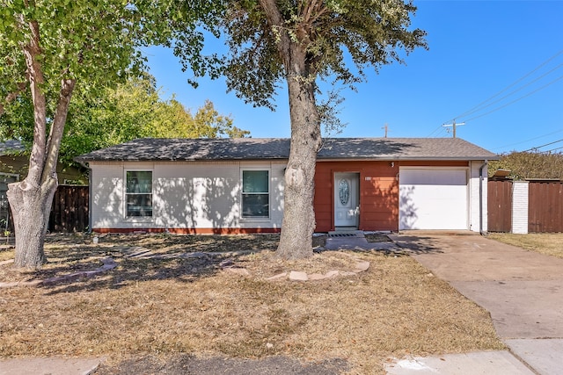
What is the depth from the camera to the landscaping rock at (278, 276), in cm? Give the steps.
Edges: (266, 279), (287, 273)
Real size across the line of sight ~ 36.5 cm
Apparent size = sqrt((287 - 266)**2 + (279 - 273)**2) = 22 px
Focal length ~ 360 px
Depth = focal length * real size / apparent size = 360 * 36.5 / 22 = 597.3 cm
